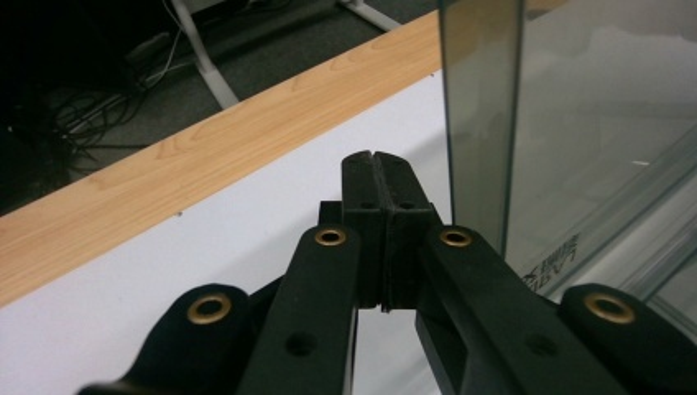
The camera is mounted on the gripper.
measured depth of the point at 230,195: 0.218 m
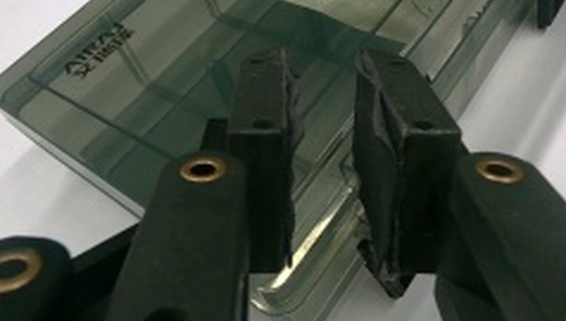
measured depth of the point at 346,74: 0.201 m
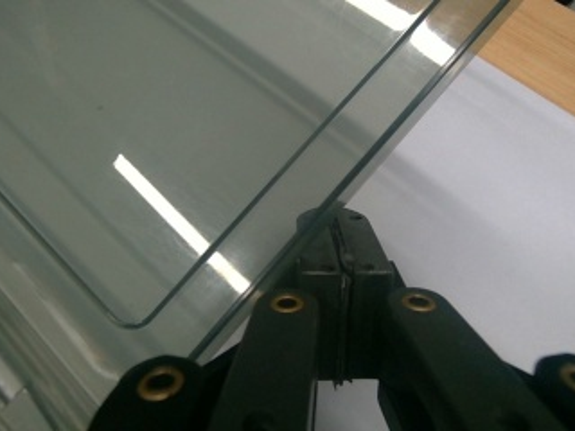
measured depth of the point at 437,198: 0.126 m
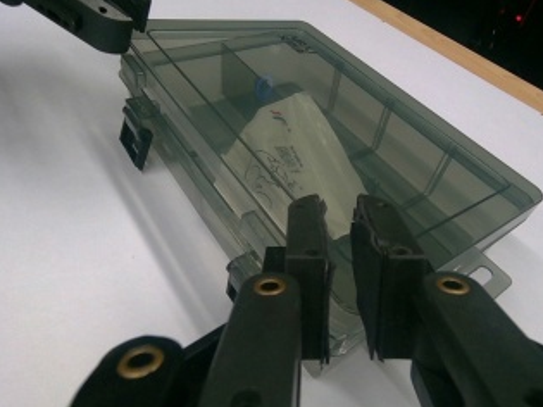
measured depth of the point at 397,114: 0.222 m
